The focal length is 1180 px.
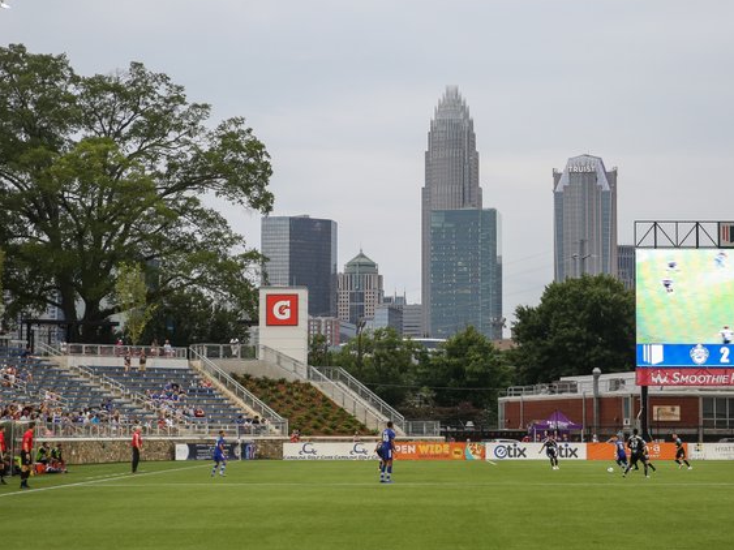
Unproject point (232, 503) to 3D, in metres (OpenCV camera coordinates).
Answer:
(-3.27, 5.60, 29.15)

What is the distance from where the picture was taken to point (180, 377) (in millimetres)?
75973

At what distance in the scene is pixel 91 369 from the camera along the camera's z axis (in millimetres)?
73324

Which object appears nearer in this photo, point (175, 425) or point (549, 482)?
point (549, 482)

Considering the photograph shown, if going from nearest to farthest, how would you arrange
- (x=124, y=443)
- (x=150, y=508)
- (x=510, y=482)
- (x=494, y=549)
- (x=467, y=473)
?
(x=494, y=549) → (x=150, y=508) → (x=510, y=482) → (x=467, y=473) → (x=124, y=443)

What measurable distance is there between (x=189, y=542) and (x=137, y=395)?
4866cm

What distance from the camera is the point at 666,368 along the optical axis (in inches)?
2607

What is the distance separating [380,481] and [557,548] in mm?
20291

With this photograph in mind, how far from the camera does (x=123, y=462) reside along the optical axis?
5762 cm

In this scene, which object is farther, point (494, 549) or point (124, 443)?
point (124, 443)

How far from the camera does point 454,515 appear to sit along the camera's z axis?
2551cm

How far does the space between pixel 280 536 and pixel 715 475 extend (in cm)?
2801

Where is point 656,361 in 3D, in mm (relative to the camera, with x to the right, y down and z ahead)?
(16371, 4915, 65883)

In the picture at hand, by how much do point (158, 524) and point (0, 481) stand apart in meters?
17.3

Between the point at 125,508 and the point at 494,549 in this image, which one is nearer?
the point at 494,549

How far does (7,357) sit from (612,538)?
173 ft

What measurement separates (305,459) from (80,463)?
14.1m

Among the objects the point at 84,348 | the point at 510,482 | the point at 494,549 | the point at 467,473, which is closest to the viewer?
the point at 494,549

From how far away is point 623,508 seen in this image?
2726cm

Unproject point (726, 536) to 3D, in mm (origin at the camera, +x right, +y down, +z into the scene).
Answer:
(6467, 4705, 20899)

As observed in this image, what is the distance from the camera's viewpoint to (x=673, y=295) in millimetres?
65647

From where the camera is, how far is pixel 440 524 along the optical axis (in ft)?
76.7

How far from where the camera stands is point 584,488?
35942 millimetres
